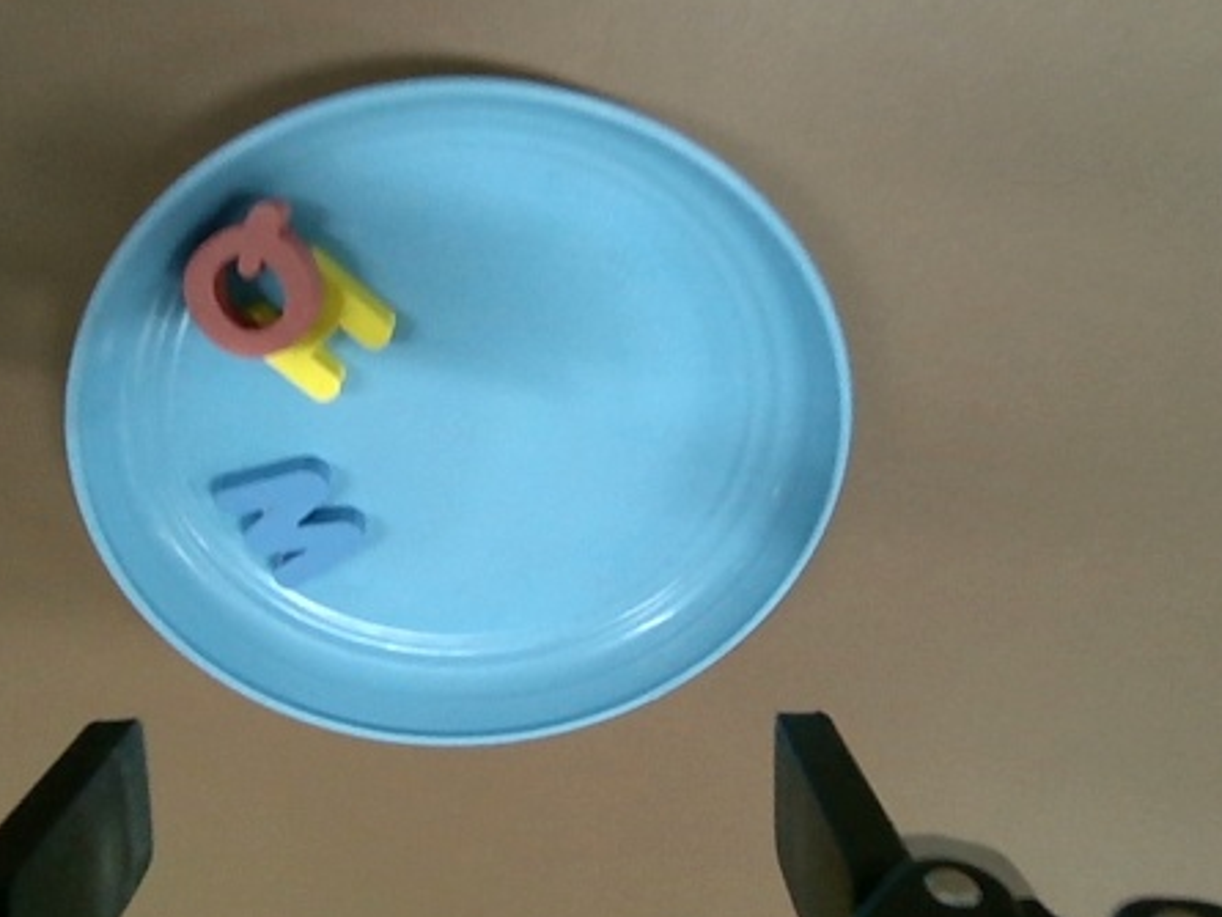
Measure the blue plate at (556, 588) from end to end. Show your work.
Physical span ≈ 19.4 cm
Edge pixels: (67, 411), (849, 411)
Span in pixels = 849 − 67 = 782 px
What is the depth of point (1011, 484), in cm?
31.6
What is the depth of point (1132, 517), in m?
0.326
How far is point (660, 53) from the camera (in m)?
0.250
